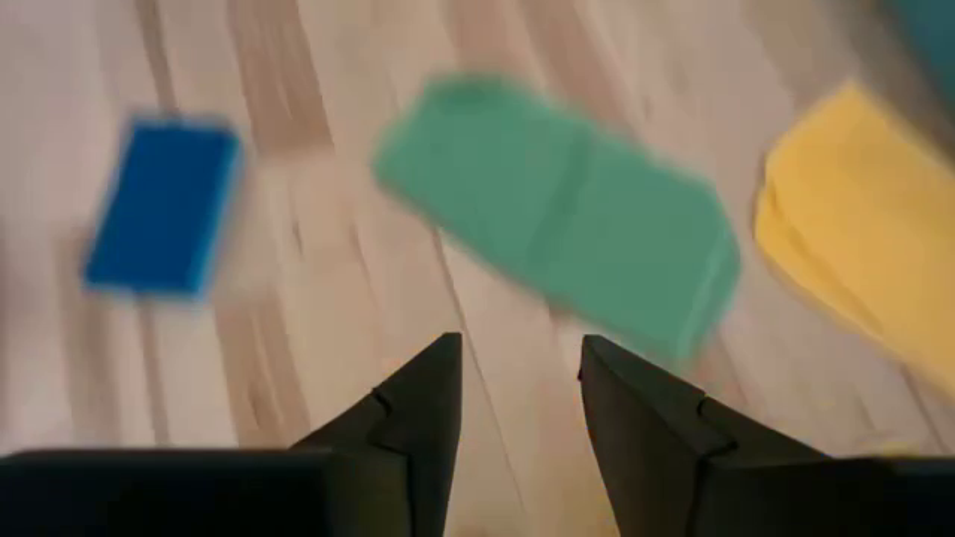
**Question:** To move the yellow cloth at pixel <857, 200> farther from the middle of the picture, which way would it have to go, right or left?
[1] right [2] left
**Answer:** 1

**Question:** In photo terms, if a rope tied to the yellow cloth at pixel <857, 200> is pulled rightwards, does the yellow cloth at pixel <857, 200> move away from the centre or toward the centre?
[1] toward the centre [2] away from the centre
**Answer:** 2

